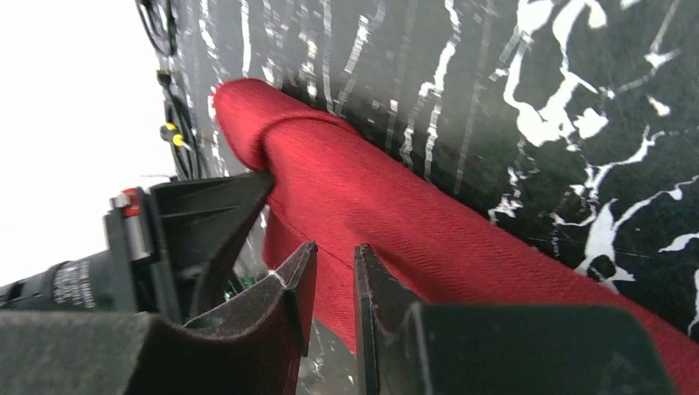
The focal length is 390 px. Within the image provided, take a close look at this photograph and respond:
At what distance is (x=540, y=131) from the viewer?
11.3 centimetres

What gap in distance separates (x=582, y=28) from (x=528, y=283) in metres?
0.07

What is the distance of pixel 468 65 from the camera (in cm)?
12.8

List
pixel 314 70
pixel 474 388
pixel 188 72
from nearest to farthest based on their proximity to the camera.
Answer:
pixel 474 388, pixel 314 70, pixel 188 72

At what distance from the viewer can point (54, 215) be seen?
0.59 meters

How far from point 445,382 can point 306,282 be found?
0.315ft

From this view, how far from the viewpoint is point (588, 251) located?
0.11 metres

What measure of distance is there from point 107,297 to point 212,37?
9.02 inches

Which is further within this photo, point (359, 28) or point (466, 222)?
point (359, 28)

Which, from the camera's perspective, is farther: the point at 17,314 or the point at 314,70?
the point at 314,70

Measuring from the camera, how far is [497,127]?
125 millimetres

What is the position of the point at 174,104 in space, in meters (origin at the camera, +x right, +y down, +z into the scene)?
(-0.223, -0.118, 0.494)

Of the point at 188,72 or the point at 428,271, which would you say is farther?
the point at 188,72

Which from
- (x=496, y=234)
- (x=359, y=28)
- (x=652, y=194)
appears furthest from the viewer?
(x=359, y=28)

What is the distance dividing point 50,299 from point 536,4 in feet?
0.84

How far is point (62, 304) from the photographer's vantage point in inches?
8.03

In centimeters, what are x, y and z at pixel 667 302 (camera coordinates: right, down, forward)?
(8.1, 2.7, 9.6)

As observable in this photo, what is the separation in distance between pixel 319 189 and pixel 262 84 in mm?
89

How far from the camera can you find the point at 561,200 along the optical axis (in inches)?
4.45

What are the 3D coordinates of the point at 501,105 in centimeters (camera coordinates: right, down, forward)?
(4.8, -2.9, 12.2)

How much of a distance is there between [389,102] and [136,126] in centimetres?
55.7

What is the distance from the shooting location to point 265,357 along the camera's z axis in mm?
71

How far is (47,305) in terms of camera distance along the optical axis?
0.666ft
